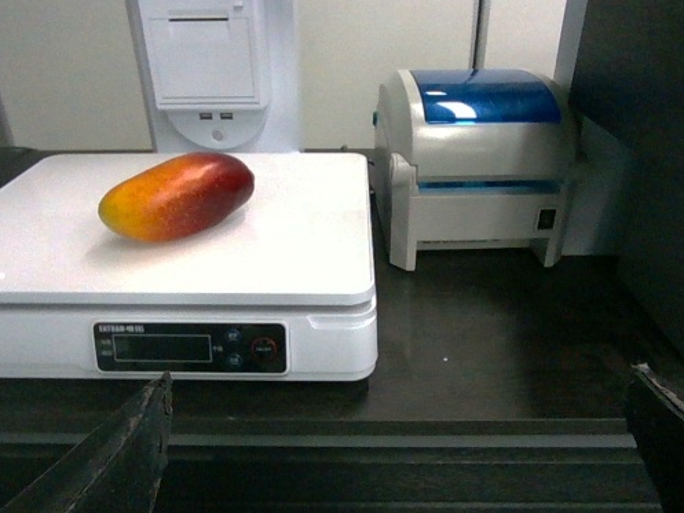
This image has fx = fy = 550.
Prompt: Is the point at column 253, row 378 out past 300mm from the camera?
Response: Yep.

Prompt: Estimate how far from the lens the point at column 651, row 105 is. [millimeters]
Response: Around 373mm.

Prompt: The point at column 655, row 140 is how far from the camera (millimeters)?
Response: Around 370mm.

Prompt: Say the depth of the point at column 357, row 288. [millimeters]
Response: Around 373mm.

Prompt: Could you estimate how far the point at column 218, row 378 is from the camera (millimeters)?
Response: Around 387mm.

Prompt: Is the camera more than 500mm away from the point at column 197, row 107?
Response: Yep.

